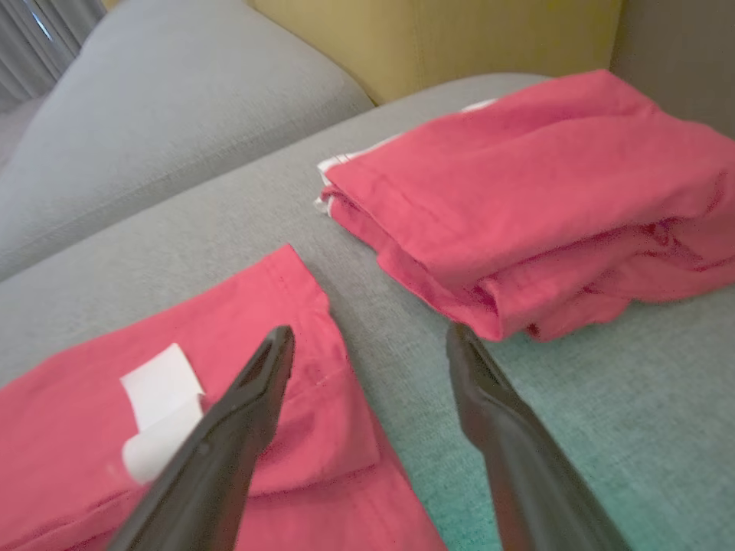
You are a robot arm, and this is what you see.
Input: What's the depth to the surface at (645,24)? Roughly is fine. Answer in a sentence.
Output: I'd estimate 47 cm.
Input: how much behind the surface at (580,337) is the surface at (491,109)
Roughly is fine. Tell me briefly.
Output: Looks like 6 cm.
Input: Measure how far the surface at (292,181) and the surface at (645,24) are from each other. Roughly is fine. Tell me briefly.
Output: About 51 cm apart.
Input: How far is the surface at (292,181) from where the picture was taken? Roughly is fine. Answer in a sentence.
Output: The depth is 26 cm.
Input: Any idea how far the surface at (580,337) is from the surface at (684,471)? Roughly is fine. Tell me briefly.
Output: About 5 cm, straight-line.
Input: The surface at (484,525) is how far from the camera? Roughly is fine. Answer in a sentence.
Output: I'd estimate 10 cm.
